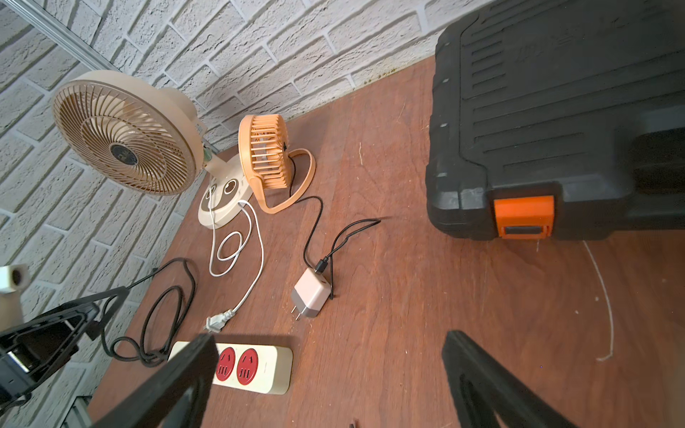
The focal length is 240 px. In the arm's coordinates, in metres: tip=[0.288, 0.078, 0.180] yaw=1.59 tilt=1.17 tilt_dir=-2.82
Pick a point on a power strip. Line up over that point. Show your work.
Power strip: pixel (253, 367)
Going straight down, the gripper lands at: (443, 373)
Offset right in the picture ~ -0.216 m
Offset up in the picture ~ 0.008 m
Picture right, in the arm's axes = (cos(yaw), sin(yaw)) = (cos(1.59), sin(1.59)) = (-0.019, 1.000)
Picture up, in the arm's axes = (-sin(yaw), cos(yaw)) = (-1.000, -0.019)
Move = offset right * picture right + offset up * picture up = -0.216 * (-0.019, 1.000) + 0.008 * (-1.000, -0.019) = (-0.004, -0.216) m
New position = tip + move = (0.288, 0.078) + (-0.004, -0.216) = (0.284, -0.138) m
Distance to move = sqrt((-0.004)**2 + (-0.216)**2) = 0.216 m
Lined up already (within 0.02 m)? 0.216 >= 0.02, so no
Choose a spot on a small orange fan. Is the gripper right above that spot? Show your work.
Small orange fan: pixel (262, 134)
Going straight down, the gripper lands at: (443, 373)
Offset right in the picture ~ -0.176 m
Offset up in the picture ~ 0.302 m
Picture right, in the arm's axes = (cos(yaw), sin(yaw)) = (cos(1.59), sin(1.59)) = (-0.019, 1.000)
Picture up, in the arm's axes = (-sin(yaw), cos(yaw)) = (-1.000, -0.019)
Move = offset right * picture right + offset up * picture up = -0.176 * (-0.019, 1.000) + 0.302 * (-1.000, -0.019) = (-0.299, -0.182) m
New position = tip + move = (0.288, 0.078) + (-0.299, -0.182) = (-0.011, -0.104) m
Distance to move = sqrt((-0.299)**2 + (-0.182)**2) = 0.350 m
Lined up (within 0.02 m)? 0.350 >= 0.02, so no
